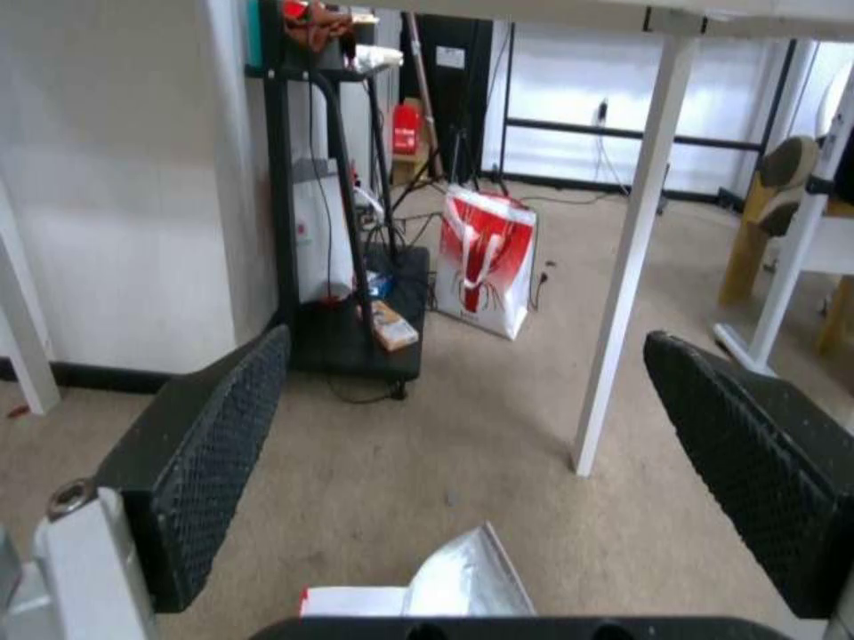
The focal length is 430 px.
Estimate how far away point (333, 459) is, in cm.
90.4
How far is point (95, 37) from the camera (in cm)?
74.6
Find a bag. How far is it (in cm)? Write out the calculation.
Location: (485, 265)
Opposite edges: (439, 257), (531, 268)
Apparent size = sqrt((531 - 439)^2 + (268 - 257)^2) = 93 px
Real size ≈ 28.4 cm
Depth = focal length * real size / apparent size = 430 * 28.4 / 93 = 131.3 cm
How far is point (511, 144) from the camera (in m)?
2.753
